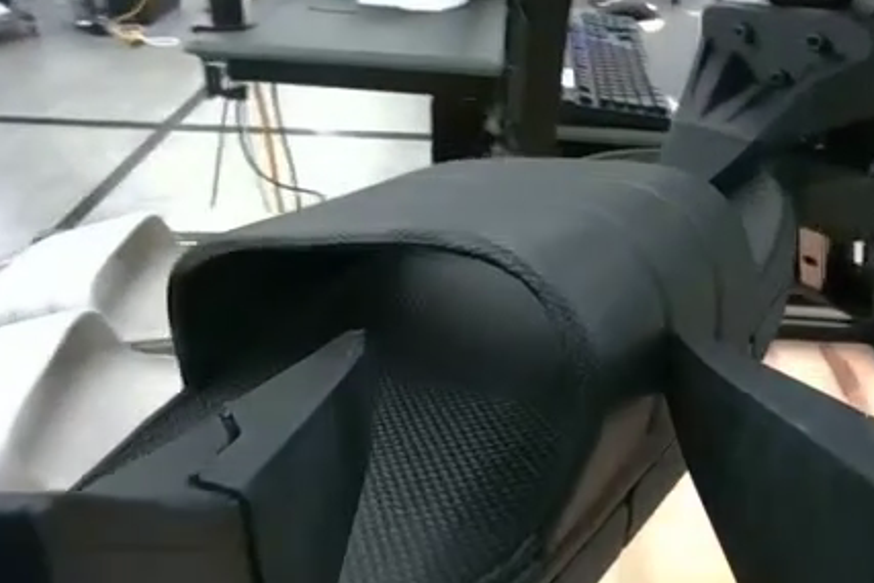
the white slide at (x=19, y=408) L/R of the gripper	left
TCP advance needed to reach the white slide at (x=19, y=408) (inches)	6.9
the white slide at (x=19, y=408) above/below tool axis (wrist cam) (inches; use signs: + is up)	-5.1
